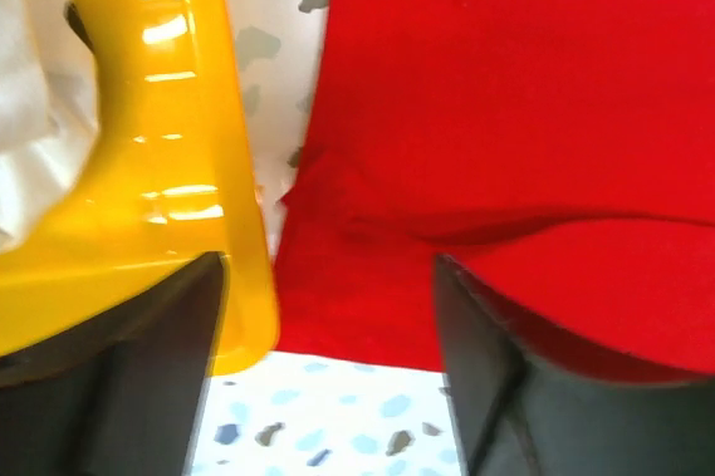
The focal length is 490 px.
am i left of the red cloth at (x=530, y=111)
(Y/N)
Y

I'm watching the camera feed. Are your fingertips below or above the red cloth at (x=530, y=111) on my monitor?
below

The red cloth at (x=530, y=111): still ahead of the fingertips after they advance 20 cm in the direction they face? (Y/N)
N

